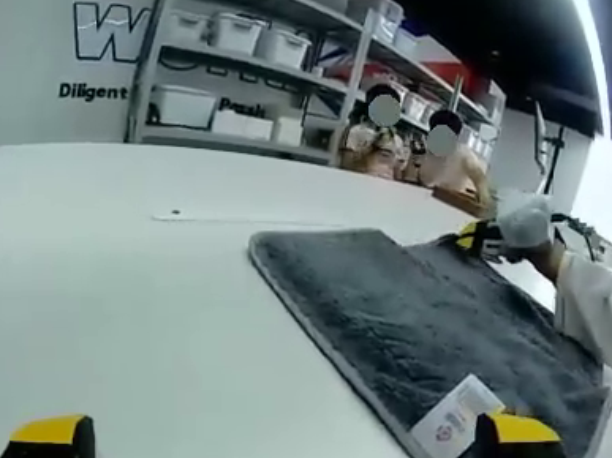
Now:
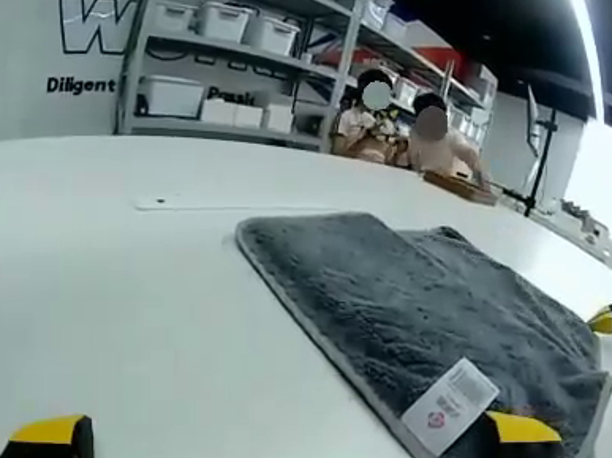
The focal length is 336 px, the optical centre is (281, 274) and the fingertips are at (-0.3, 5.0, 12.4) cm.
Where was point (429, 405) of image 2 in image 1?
[437, 419]
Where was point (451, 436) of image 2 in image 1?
[458, 449]
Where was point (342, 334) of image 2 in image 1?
[354, 349]
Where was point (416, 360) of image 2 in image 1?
[426, 376]
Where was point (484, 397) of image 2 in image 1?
[490, 411]
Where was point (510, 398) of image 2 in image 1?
[514, 413]
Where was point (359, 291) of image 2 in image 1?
[370, 307]
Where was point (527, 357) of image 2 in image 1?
[531, 373]
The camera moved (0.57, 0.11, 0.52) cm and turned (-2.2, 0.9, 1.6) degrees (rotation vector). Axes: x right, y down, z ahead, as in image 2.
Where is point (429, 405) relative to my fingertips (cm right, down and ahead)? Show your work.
Match in image 1: (437, 419)
Lens distortion: too large to triangulate
Depth by eye ≈ 15.0 cm
Right of the camera ≈ 7.5 cm
Down from the camera ≈ 6.7 cm
From the fingertips = (right, down, depth) - fingertips = (7.5, 6.7, 15.0) - (-0.3, 5.0, 12.4) = (7.8, 1.7, 2.6) cm
Would the fingertips close on that exact spot? no
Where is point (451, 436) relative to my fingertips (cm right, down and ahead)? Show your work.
Match in image 1: (458, 449)
Lens distortion: too large to triangulate
Depth by eye ≈ 13.5 cm
Right of the camera ≈ 8.3 cm
Down from the camera ≈ 8.0 cm
From the fingertips = (right, down, depth) - fingertips = (8.3, 8.0, 13.5) - (-0.3, 5.0, 12.4) = (8.6, 3.0, 1.1) cm
Would the fingertips close on that exact spot? no
